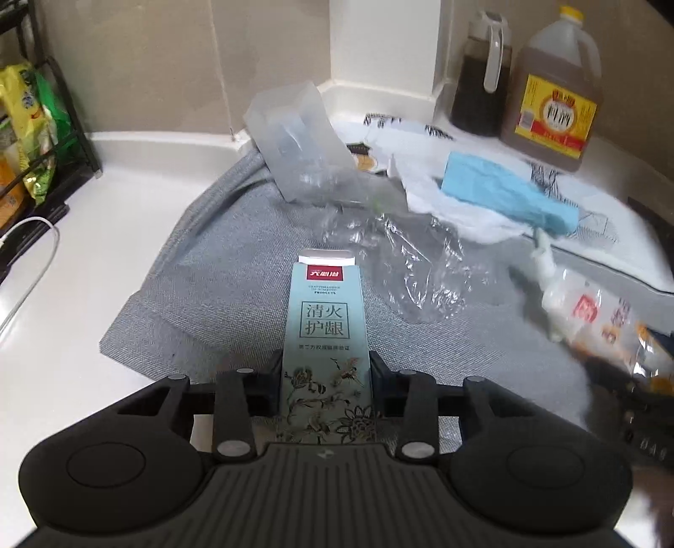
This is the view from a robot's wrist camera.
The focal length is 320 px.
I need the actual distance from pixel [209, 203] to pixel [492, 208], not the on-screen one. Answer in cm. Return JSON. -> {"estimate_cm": 24.9}
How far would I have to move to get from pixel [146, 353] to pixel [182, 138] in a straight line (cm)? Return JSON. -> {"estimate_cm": 23.4}
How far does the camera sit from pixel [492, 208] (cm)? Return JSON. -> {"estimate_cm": 25.0}
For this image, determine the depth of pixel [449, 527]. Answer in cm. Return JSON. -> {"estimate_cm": 3.7}
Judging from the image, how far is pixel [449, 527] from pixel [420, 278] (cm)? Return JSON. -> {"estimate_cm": 16.8}
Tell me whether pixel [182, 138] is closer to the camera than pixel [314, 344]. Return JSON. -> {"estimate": false}
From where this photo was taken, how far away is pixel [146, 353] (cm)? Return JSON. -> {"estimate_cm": 16.8}
